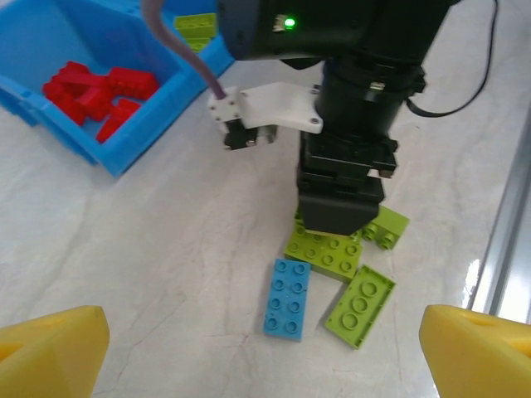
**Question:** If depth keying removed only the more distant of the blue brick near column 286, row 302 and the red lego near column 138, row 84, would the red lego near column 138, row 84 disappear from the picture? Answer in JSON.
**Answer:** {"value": "yes"}

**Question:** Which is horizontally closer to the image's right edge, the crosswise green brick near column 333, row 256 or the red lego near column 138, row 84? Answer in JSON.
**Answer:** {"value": "the crosswise green brick"}

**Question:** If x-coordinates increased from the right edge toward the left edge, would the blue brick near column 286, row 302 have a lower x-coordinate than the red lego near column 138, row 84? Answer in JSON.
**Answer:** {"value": "yes"}

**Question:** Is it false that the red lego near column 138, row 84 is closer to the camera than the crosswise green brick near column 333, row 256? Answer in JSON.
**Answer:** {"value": "yes"}

